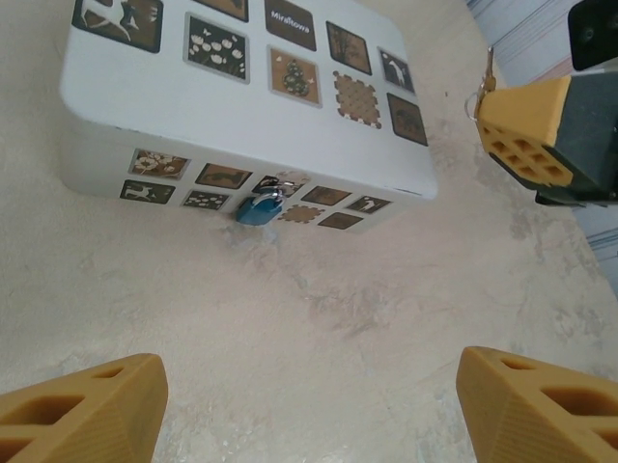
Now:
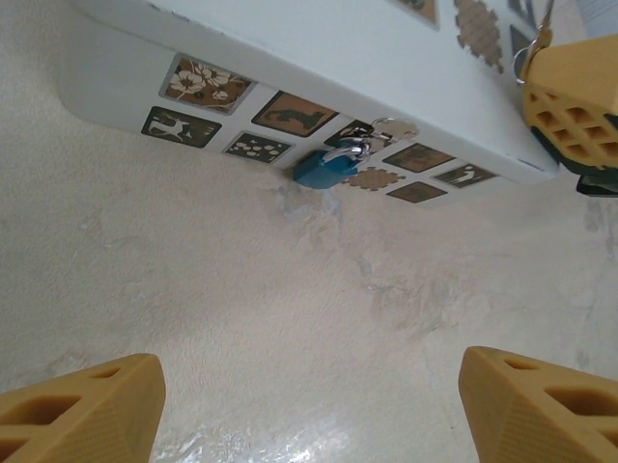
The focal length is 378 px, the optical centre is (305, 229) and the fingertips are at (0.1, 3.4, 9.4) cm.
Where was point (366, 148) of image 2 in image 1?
[279, 192]
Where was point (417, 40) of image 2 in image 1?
[303, 117]
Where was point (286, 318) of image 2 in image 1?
[237, 324]
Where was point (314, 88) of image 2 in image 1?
[228, 159]
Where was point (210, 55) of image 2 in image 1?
[156, 148]
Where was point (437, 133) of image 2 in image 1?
[325, 177]
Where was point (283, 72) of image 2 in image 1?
[204, 153]
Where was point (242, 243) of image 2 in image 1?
[199, 270]
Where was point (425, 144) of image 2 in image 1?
[323, 185]
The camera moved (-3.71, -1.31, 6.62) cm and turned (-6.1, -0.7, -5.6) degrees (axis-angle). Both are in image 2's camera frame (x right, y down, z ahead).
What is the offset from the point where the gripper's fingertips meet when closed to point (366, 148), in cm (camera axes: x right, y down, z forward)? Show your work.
In image 1: (279, 192)
Lens distortion: small
Corrected for the turn = (279, 192) rotated by (6.1, 0.7, 5.6) degrees = (289, 149)
Parallax in x = 289 - 366 = -77 px
Pixels from centre = 289 - 305 = -16 px
Depth = (focal length * move right - pixels from centre * move ahead) / parallax = (378 * (-3.71) - (-16) * 6.62) / (-77) = (-1402.38 - (-105.92)) / (-77) = -1296.46 / (-77) = 16.8 cm
Right of the camera = (x - centre x) * depth / focal length = (366 - 305) * 16.8 / 378 = 2.7 cm
Down from the camera = (y - centre y) * depth / focal length = (148 - 229) * 16.8 / 378 = -3.6 cm
From the fingertips = (right, down, depth) - fingertips = (2.7, -3.6, 16.8) - (0.1, 3.4, 9.4) = (2.6, -7.0, 7.4) cm
Would the fingertips close on that exact spot? no
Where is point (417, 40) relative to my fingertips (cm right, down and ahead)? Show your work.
In image 1: (303, 117)
Lens distortion: small
Corrected for the turn = (303, 117) rotated by (6.1, 0.7, 5.6) degrees = (321, 72)
Parallax in x = 321 - 417 = -96 px
Pixels from centre = 321 - 305 = 16 px
Depth = (focal length * move right - pixels from centre * move ahead) / parallax = (378 * (-3.71) - 16 * 6.62) / (-96) = (-1402.38 - 105.92) / (-96) = -1508.3 / (-96) = 15.7 cm
Right of the camera = (x - centre x) * depth / focal length = (417 - 305) * 15.7 / 378 = 4.7 cm
Down from the camera = (y - centre y) * depth / focal length = (40 - 229) * 15.7 / 378 = -7.8 cm
From the fingertips = (right, down, depth) - fingertips = (4.7, -7.8, 15.7) - (0.1, 3.4, 9.4) = (4.6, -11.2, 6.3) cm
Would the fingertips close on that exact spot? no
